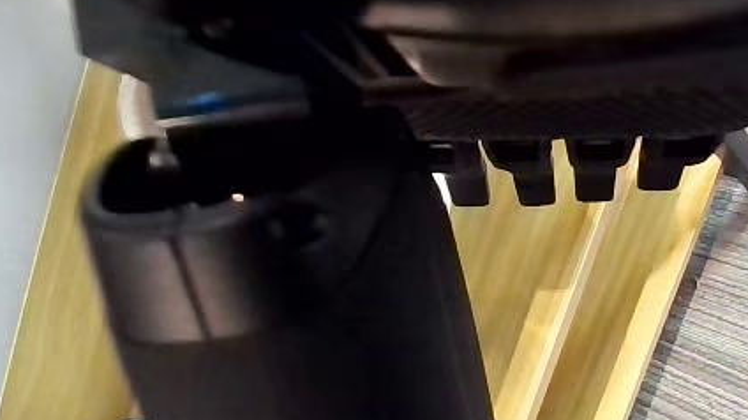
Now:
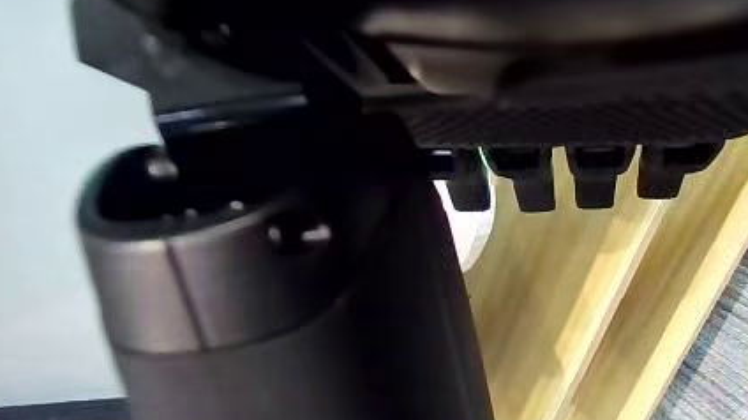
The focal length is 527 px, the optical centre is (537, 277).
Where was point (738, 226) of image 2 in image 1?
[646, 320]
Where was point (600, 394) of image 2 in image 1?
out of view
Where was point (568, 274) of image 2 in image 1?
hidden
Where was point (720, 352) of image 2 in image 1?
out of view
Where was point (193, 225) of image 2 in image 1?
on the gripper
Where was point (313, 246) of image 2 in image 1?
on the gripper
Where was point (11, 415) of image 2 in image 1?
out of view
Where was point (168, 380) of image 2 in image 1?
on the gripper
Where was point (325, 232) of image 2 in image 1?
on the gripper
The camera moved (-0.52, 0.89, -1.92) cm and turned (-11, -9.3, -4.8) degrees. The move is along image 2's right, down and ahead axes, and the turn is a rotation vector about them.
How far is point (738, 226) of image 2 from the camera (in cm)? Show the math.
Same point in image 1: (646, 320)
Lens distortion: small
With the camera's turn undone = (646, 320) rotated by (11, 9.3, 4.8) degrees = (740, 231)
Shift in y = 231 - 226 = 5 px, too small to triangulate
Depth by eye: about 52.7 cm
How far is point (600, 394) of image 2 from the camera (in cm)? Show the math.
Same point in image 1: out of view, so can't triangulate
Depth by eye: about 61.2 cm
